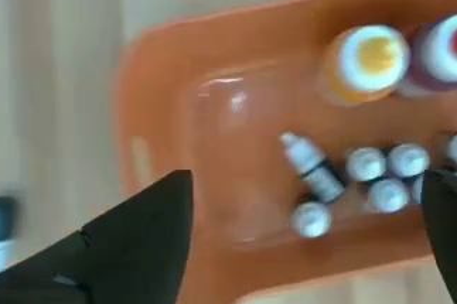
What would it take, sideways and vertically, for the arm to point at the red-capped bottle at <454, 55>? [cm] -> 6 right, then 1 up
Sideways move to line up with the orange tray at <249, 105>, please. [cm] -> 3 left
What forward distance along the gripper's pointing direction separates the fingertips from the red-capped bottle at <454, 55>? [cm] Just the number. -> 9
